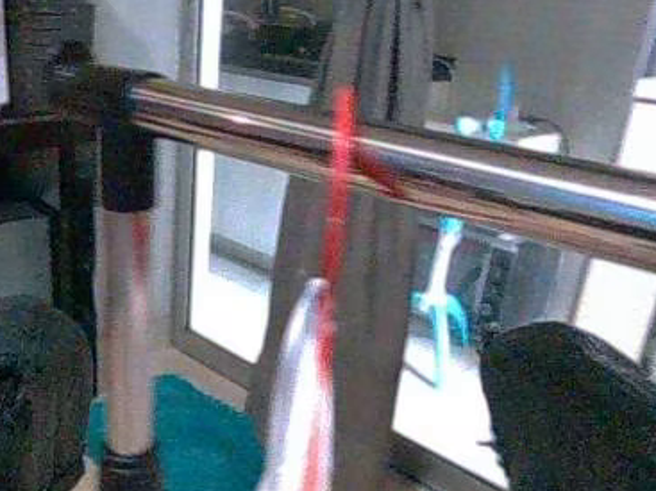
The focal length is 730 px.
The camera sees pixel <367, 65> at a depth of 1203 mm.
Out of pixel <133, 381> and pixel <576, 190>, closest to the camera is pixel <576, 190>.
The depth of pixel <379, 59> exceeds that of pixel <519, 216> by 982 mm.
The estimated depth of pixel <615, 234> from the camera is 185 mm.
